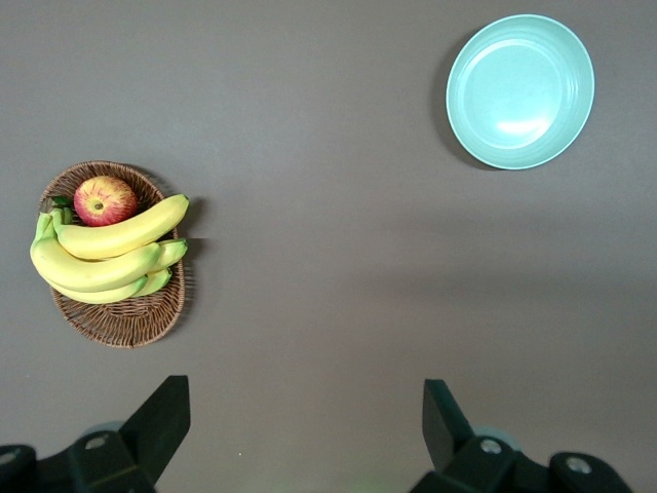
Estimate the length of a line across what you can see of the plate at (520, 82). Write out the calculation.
Physical span ≈ 19.4 cm
Edges: (447, 91), (593, 91)
Span in pixels = 593 - 447 = 146 px
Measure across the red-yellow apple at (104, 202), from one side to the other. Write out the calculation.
Physical span ≈ 6.5 cm
Edges: (100, 175), (109, 224)
Span in pixels = sqrt((109 - 100)^2 + (224 - 175)^2) = 50 px
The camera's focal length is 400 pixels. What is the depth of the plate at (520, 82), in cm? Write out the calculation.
Distance from the camera = focal length * physical span / span in pixels = 400 * 19.4 / 146 = 53.2 cm
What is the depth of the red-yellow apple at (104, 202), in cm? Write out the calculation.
Distance from the camera = focal length * physical span / span in pixels = 400 * 6.5 / 50 = 52.0 cm
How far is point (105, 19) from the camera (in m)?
0.54
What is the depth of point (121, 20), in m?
0.54
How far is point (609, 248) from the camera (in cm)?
59.4
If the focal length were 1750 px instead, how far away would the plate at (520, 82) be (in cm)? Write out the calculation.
Distance from the camera = focal length * physical span / span in pixels = 1750 * 19.4 / 146 = 232.5 cm
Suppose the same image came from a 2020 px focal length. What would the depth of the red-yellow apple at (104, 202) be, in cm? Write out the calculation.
Distance from the camera = focal length * physical span / span in pixels = 2020 * 6.5 / 50 = 262.6 cm
